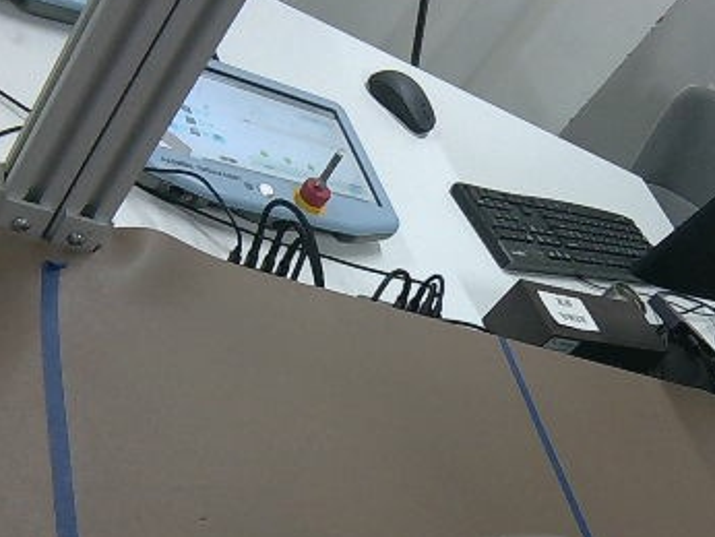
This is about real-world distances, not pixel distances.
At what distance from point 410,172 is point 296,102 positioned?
0.603ft

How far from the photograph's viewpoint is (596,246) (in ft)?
4.442

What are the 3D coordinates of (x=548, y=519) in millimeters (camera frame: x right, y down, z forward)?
(141, 186, 689)

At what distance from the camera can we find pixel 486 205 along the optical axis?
1.236 meters

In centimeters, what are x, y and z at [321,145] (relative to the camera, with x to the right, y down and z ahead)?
(-3.8, -13.2, 106.0)

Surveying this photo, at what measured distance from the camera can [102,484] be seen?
499 mm

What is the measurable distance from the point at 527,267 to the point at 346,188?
288mm

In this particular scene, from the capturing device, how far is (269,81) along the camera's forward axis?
108.9 cm

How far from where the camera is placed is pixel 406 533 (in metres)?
0.595

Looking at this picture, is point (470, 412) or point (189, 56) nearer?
point (189, 56)

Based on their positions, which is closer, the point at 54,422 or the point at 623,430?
the point at 54,422

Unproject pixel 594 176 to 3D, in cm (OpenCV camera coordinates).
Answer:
(40.4, -15.8, 162.2)

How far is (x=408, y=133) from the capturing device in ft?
4.241

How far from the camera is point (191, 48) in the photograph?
20.89 inches

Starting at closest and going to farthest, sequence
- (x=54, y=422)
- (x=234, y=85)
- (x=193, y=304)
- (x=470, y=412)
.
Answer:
(x=54, y=422), (x=193, y=304), (x=470, y=412), (x=234, y=85)

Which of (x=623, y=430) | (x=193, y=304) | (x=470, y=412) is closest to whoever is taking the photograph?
(x=193, y=304)

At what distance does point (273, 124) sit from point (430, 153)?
31.6 cm

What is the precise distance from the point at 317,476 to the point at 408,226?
555 millimetres

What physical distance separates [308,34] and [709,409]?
2.367 feet

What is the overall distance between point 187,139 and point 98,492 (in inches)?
19.17

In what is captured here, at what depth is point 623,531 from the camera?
73.4 centimetres

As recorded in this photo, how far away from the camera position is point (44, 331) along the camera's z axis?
1.804 feet

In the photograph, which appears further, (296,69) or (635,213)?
(635,213)
